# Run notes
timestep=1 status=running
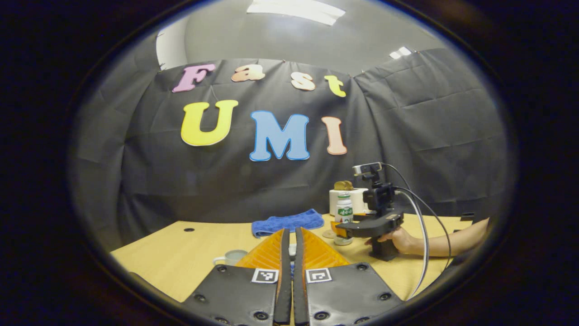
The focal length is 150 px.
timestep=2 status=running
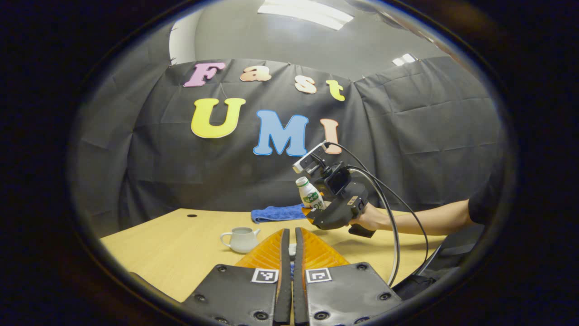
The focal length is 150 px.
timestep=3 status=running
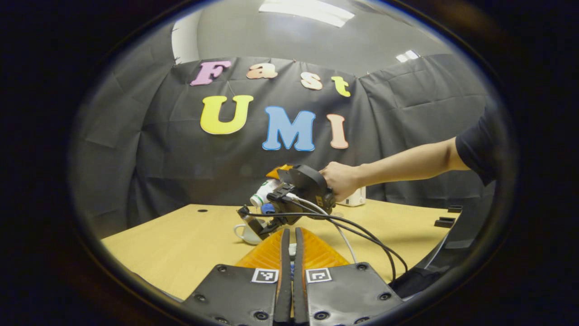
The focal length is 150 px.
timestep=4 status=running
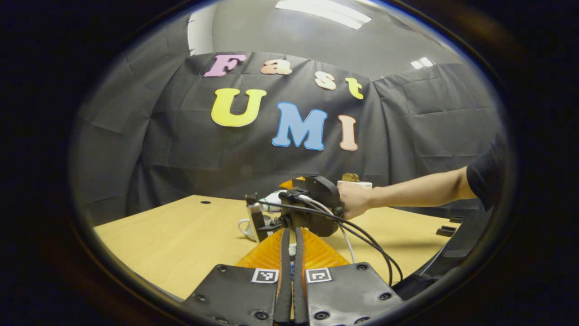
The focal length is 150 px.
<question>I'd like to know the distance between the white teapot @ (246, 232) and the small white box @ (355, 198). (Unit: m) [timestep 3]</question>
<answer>0.617 metres</answer>
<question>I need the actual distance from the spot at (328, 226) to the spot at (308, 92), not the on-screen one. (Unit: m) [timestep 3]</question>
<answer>1.072 metres</answer>
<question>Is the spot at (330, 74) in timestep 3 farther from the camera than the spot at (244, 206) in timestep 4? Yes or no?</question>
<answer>yes</answer>
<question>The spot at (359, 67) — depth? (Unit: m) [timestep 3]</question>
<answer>1.289 metres</answer>
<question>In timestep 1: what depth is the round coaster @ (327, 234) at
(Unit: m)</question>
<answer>0.521 metres</answer>
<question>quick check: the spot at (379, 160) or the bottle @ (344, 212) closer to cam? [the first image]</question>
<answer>the bottle @ (344, 212)</answer>
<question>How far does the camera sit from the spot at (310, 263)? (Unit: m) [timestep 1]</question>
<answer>0.065 metres</answer>
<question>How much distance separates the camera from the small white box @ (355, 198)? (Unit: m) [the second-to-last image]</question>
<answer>0.757 metres</answer>
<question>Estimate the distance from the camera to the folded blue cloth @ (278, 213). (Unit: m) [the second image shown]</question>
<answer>0.713 metres</answer>
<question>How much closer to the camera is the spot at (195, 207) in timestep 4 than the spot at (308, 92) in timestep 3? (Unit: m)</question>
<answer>0.469 metres</answer>
